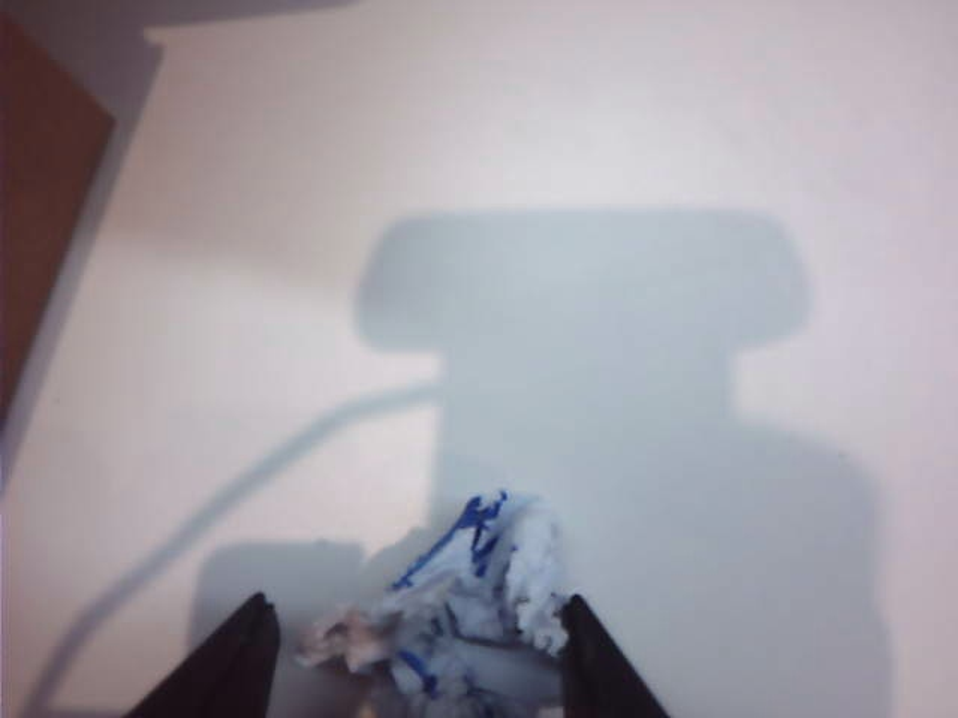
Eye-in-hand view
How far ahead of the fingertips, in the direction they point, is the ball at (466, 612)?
10mm.
